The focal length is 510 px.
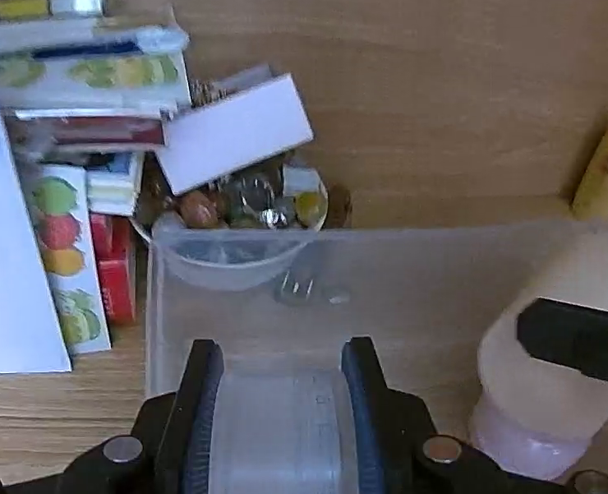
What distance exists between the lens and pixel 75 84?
6.41 inches

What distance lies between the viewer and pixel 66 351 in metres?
0.221

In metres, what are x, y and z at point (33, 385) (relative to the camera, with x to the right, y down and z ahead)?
(-0.134, 0.070, 0.220)

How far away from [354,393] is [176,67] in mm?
147

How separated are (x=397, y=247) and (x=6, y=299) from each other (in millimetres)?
177

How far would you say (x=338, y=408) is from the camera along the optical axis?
0.326ft

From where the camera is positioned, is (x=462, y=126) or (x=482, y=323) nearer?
(x=482, y=323)

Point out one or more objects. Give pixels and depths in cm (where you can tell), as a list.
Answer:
- beige container (587, 268): 15.3 cm
- squat translucent white jar (281, 487): 8.9 cm
- clear plastic bin (367, 263)

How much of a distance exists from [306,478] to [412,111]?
0.281m

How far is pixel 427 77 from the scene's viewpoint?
1.015 feet

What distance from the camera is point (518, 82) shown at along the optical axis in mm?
327

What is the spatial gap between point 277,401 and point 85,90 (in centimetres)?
12.8

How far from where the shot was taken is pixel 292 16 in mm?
262

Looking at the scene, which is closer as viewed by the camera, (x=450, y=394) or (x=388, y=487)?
(x=388, y=487)

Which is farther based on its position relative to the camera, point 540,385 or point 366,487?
point 540,385

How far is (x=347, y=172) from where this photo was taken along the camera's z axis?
346 millimetres

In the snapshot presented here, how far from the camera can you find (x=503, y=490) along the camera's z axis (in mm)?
68

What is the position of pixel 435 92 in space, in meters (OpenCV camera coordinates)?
(0.089, -0.102, 0.319)
